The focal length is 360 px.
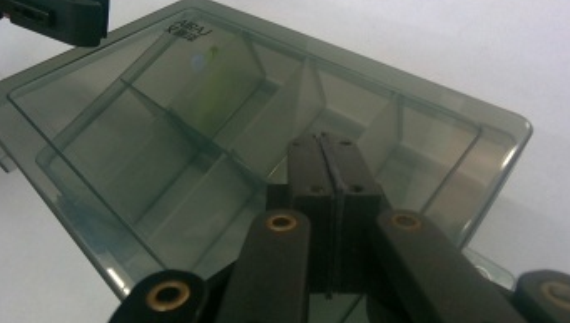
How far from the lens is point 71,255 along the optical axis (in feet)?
0.696

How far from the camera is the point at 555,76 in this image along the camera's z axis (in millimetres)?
184

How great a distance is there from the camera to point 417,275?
0.058 metres

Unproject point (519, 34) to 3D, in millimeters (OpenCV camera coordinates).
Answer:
(133, -72, 202)

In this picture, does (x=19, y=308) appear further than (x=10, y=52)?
No

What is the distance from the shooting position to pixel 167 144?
0.198 metres

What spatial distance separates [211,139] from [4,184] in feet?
0.540

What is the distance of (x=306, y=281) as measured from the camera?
0.058 metres

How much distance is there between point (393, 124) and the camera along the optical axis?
6.61 inches

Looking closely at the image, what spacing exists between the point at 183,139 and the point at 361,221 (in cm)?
14.7

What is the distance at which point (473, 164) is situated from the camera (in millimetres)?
136

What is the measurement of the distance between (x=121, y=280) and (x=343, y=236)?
105mm

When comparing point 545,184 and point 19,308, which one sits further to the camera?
point 19,308

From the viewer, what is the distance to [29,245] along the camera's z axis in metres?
0.224

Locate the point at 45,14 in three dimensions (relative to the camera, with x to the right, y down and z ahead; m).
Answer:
(-0.112, -0.069, 0.166)

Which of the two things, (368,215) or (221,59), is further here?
(221,59)

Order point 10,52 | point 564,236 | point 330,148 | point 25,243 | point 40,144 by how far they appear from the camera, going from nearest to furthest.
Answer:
point 330,148
point 564,236
point 40,144
point 25,243
point 10,52

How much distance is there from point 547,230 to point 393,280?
0.128m

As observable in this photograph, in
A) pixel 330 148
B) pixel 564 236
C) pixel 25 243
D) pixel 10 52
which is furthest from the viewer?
pixel 10 52

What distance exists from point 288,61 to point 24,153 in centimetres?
14.9

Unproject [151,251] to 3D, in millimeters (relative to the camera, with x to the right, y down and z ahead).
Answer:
(-57, 38, 156)

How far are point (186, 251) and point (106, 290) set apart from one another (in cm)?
6.0

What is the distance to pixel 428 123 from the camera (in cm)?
16.0
